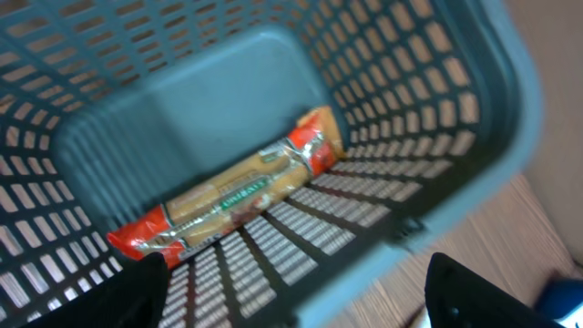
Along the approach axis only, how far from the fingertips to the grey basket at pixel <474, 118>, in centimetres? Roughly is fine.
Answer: 19 cm.
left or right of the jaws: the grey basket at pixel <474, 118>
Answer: Right.
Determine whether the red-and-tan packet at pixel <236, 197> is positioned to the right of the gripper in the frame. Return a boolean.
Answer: False
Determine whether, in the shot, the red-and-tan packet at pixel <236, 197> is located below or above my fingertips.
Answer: Above.
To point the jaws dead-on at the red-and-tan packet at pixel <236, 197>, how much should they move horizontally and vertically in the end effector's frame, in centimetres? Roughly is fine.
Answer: Left by 7 cm / down by 13 cm.
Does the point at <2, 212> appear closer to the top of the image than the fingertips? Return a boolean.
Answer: True.
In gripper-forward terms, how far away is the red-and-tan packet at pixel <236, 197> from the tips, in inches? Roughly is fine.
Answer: 9 in.
